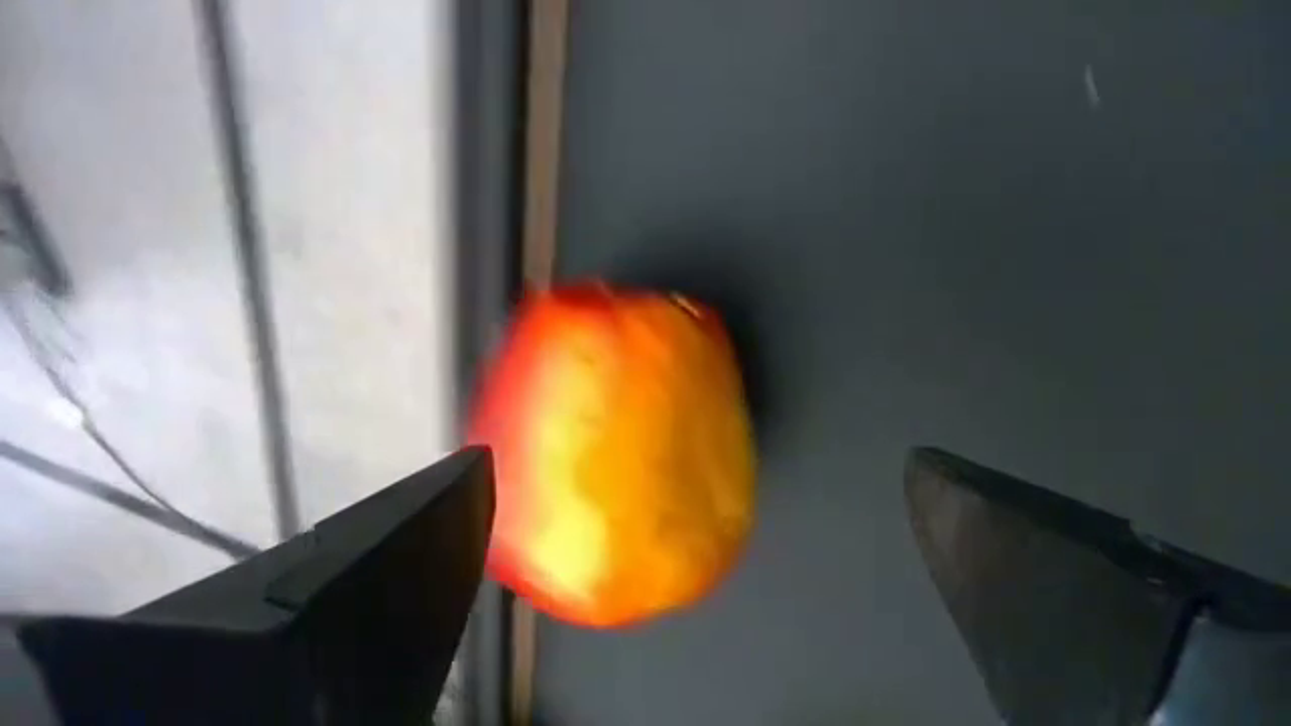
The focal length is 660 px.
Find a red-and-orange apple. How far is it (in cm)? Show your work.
Position in the image: (614, 454)
Endpoints: (588, 284), (638, 620)
Apparent size = √((638 − 588)² + (620 − 284)²) = 340 px
Physical size ≈ 7.5 cm
Depth = focal length × physical size ÷ apparent size = 660 × 7.5 ÷ 340 = 14.6 cm
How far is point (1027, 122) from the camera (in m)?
0.145
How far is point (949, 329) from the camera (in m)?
0.167
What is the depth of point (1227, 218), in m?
0.139
